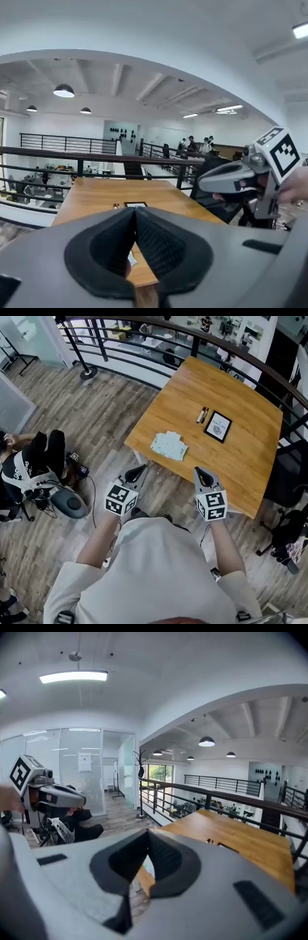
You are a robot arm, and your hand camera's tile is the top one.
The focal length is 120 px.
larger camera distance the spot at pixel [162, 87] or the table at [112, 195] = spot at pixel [162, 87]
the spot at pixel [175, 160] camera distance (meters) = 1.600
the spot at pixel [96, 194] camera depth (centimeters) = 83.1
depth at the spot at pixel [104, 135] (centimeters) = 649.5
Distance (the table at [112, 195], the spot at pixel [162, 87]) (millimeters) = 5198
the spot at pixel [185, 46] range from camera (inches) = 54.7
